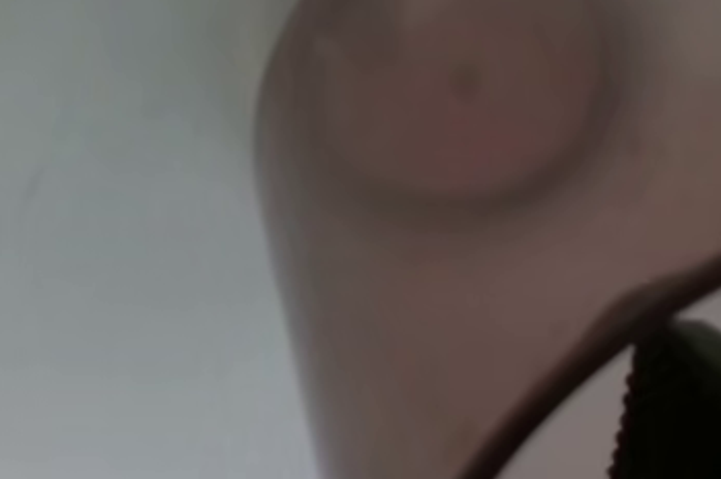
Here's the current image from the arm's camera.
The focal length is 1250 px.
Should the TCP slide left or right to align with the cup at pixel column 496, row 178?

Right.

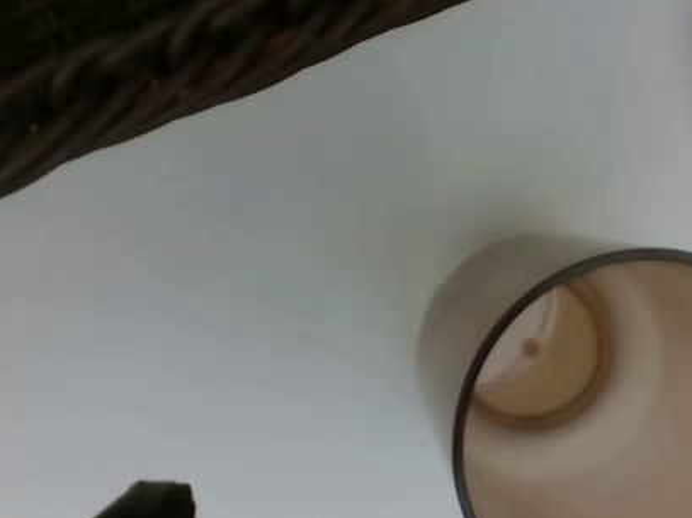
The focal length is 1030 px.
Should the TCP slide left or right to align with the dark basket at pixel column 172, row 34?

Left.

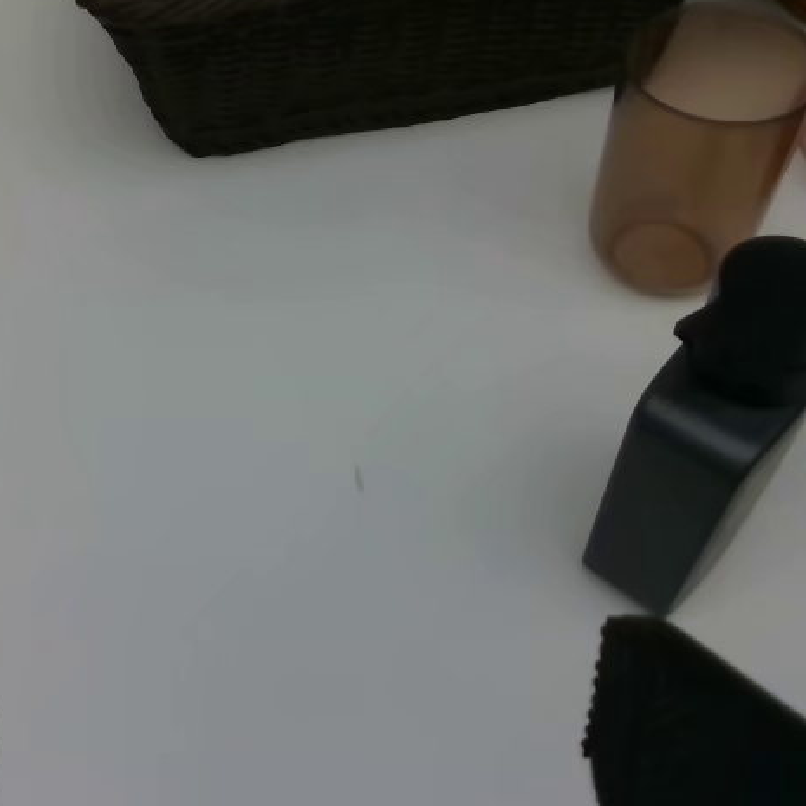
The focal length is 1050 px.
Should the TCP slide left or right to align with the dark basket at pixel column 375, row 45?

Right.

